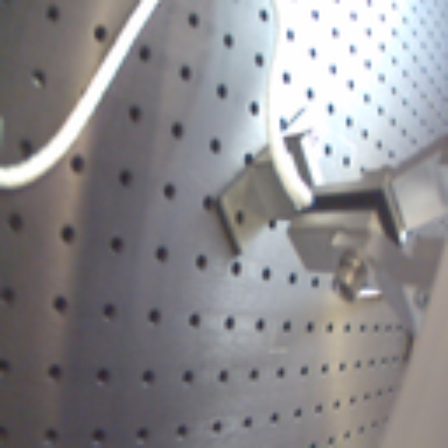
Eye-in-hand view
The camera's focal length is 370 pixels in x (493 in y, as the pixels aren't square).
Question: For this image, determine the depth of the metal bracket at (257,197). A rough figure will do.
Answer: About 0.22 m

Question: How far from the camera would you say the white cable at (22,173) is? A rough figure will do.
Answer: About 0.14 m

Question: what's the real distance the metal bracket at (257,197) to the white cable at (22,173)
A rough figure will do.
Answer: About 0.13 m

